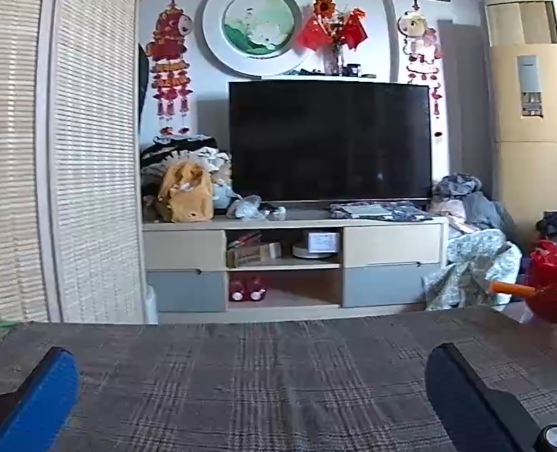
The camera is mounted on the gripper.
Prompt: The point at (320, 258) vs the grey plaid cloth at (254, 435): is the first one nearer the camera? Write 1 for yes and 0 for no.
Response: 0

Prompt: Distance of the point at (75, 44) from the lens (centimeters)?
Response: 90.4cm

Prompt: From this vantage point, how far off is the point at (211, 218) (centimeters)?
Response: 185.5cm

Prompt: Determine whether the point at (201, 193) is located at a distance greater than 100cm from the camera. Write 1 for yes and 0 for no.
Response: 1

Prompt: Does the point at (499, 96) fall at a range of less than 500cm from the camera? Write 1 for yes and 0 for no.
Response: 1

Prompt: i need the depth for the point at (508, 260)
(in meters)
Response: 1.661m

